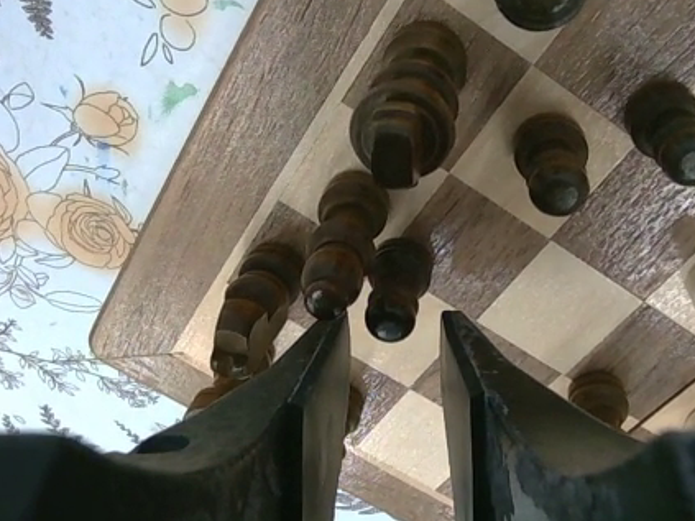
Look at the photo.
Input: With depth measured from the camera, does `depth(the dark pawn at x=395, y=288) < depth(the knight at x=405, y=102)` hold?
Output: no
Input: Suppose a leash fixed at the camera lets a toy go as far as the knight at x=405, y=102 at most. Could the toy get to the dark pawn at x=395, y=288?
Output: no
